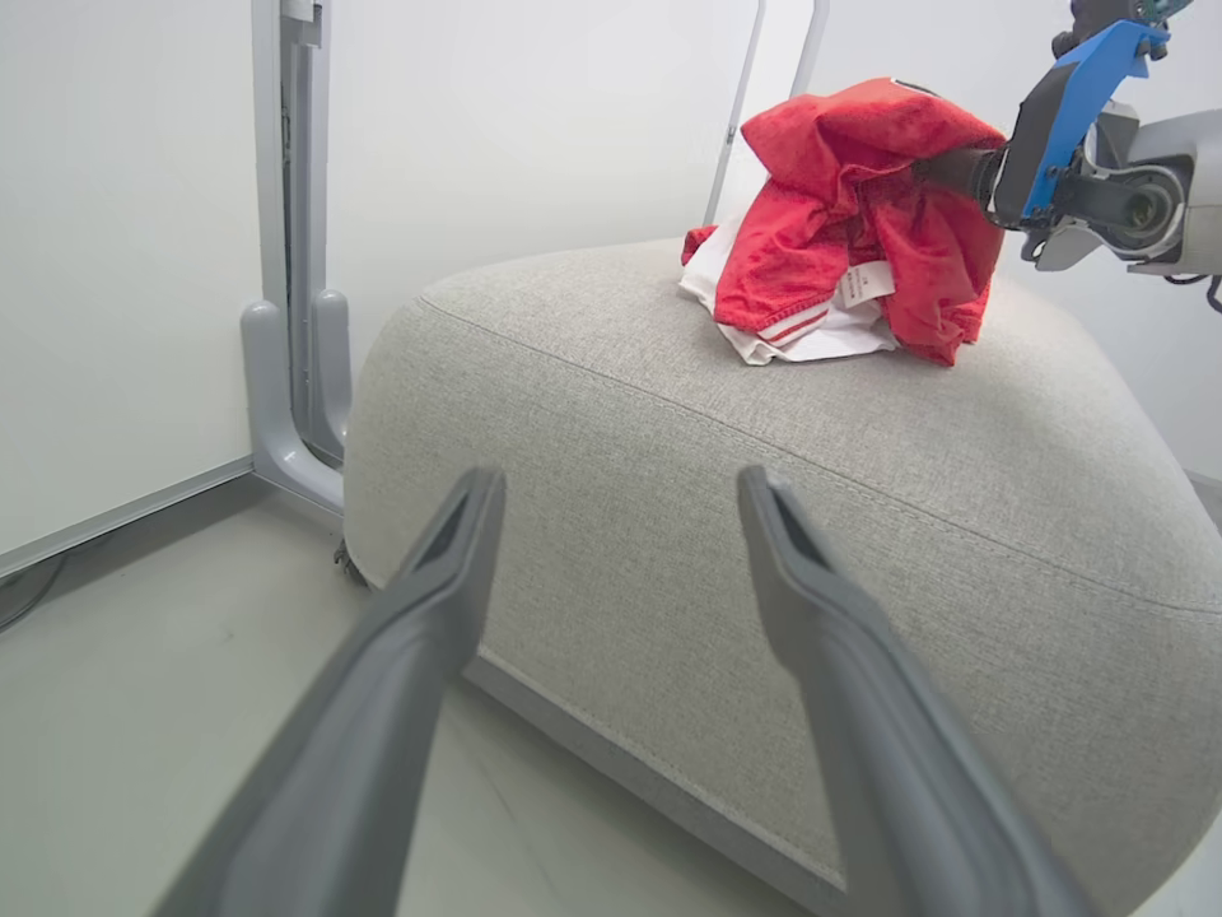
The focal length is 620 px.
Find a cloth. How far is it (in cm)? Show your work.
Location: (844, 212)
Endpoints: (753, 203), (1001, 245)
Span in pixels = √((1001 - 753)² + (245 - 203)²) = 252 px
Real span ≈ 15.1 cm
Depth = focal length × real span / span in pixels = 620 × 15.1 / 252 = 37.2 cm
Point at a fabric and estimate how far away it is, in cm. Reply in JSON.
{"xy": [997, 494], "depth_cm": 29.3}
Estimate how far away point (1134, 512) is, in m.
0.295
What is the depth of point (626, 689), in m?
0.373
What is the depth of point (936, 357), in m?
0.393
